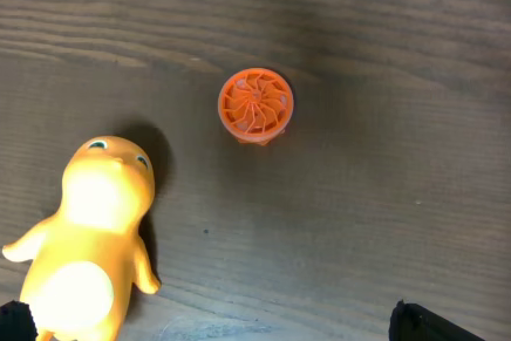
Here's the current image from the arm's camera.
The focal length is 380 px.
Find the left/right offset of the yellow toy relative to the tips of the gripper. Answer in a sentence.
Relative to the jaws, the side-to-side position of the yellow toy is 7.4 cm to the left.

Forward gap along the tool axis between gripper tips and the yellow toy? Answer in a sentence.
Along the tool axis, the yellow toy sits beyond the tool tip by 12.0 cm.

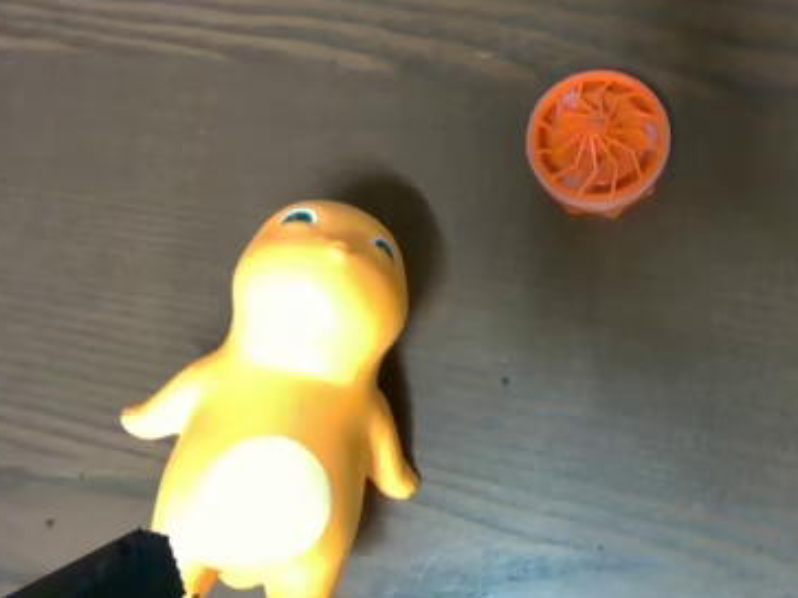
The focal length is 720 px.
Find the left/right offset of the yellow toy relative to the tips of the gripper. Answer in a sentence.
Relative to the jaws, the side-to-side position of the yellow toy is 7.2 cm to the left.

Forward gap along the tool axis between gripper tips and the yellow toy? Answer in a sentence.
Along the tool axis, the yellow toy sits beyond the tool tip by 11.9 cm.

